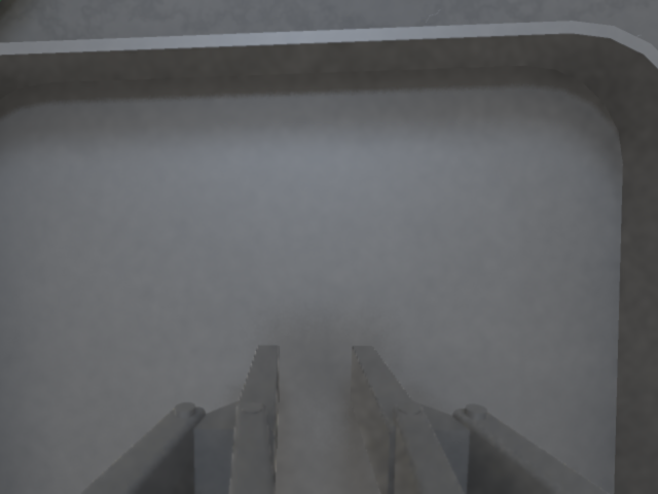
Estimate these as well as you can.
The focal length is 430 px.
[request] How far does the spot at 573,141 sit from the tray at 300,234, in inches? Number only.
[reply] 4.3
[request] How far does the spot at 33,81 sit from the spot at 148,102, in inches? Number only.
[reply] 1.7
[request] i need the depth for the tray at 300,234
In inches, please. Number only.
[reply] 6.5
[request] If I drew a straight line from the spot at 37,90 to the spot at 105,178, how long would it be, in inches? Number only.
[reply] 1.7
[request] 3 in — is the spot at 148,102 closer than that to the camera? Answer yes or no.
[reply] no
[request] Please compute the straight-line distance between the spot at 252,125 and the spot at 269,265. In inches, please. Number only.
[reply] 2.1
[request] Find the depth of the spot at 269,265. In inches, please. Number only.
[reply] 6.5
